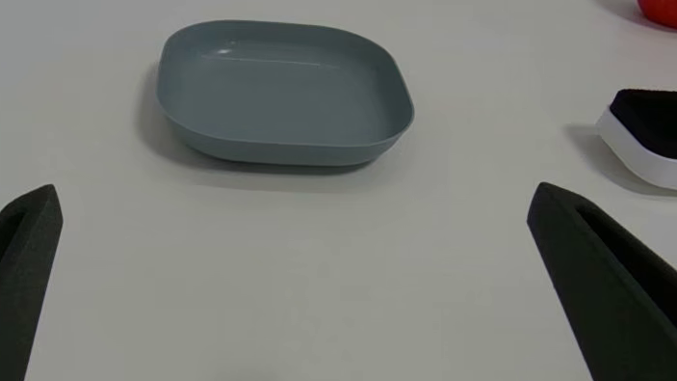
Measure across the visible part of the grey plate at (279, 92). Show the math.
Actual size ≈ 14.1 cm
Edge pixels: (157, 85), (410, 102)
Size in the image = sqrt((410 - 157)^2 + (102 - 85)^2) = 254 px
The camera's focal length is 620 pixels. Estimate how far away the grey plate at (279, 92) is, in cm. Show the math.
Depth = focal length * actual size / size in the image = 620 * 14.1 / 254 = 34.4 cm
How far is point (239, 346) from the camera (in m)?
0.23
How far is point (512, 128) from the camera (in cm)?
36.4
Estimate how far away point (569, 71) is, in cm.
42.5
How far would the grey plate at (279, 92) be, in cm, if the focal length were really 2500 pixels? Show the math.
Depth = focal length * actual size / size in the image = 2500 * 14.1 / 254 = 138.8 cm
